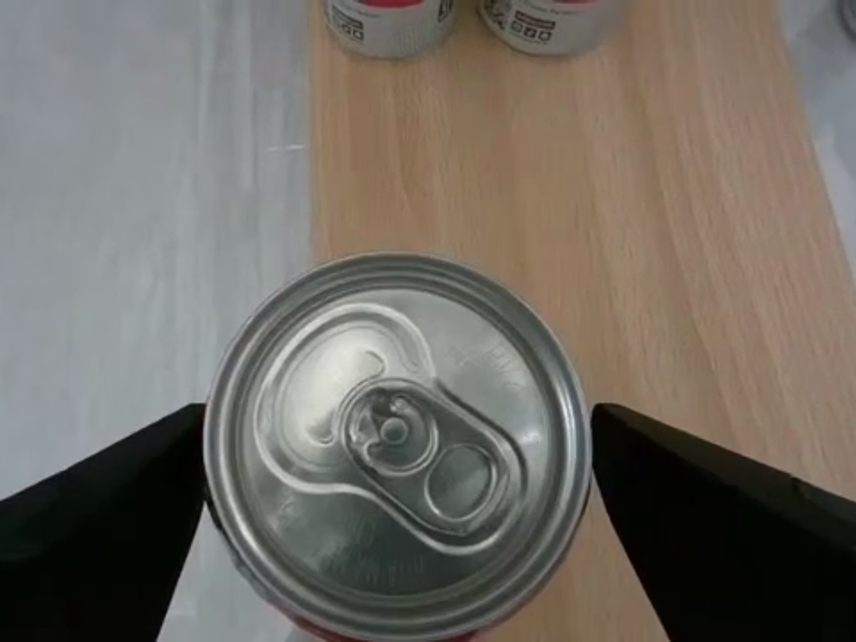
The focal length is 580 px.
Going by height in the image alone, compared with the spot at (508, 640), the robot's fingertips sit higher.
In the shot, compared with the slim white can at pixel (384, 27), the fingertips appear lower.
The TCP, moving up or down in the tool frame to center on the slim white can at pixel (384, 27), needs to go 3 inches up.
